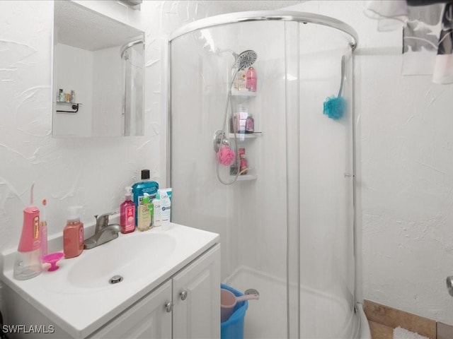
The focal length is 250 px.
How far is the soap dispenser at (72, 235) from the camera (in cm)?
90.3
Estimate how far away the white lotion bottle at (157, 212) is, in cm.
113.9
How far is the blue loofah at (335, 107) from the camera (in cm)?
139.7
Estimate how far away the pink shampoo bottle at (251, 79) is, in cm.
127.0
